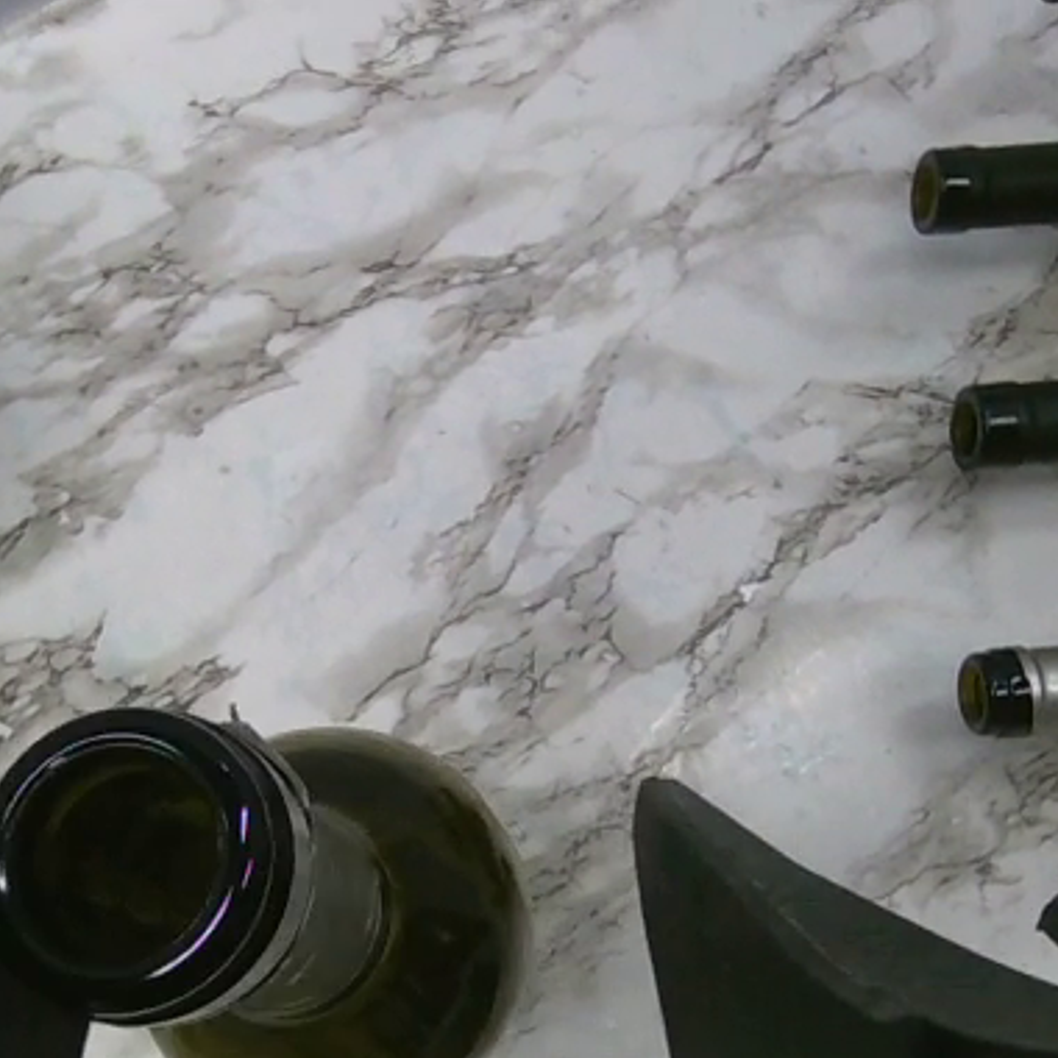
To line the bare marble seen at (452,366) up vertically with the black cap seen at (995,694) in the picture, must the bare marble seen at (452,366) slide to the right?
yes
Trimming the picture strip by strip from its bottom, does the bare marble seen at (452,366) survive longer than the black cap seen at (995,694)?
yes
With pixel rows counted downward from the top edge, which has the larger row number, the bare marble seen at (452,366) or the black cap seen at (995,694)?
the black cap
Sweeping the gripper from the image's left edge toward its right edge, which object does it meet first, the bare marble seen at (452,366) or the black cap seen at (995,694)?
the bare marble
